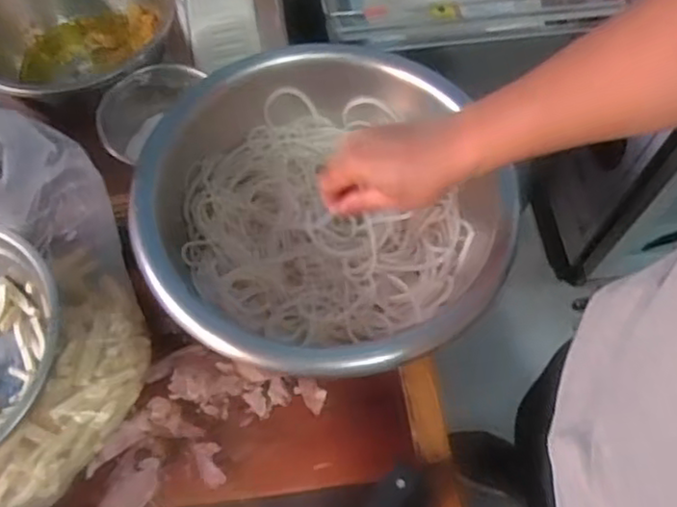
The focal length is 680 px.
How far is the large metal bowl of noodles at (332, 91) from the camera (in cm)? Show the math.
Opposite edges: (127, 215), (520, 215)
Real size: about 38.5 cm
Size in the image = 520 - 127 = 393 px
Depth = focal length * real size / size in the image = 680 * 38.5 / 393 = 66.6 cm
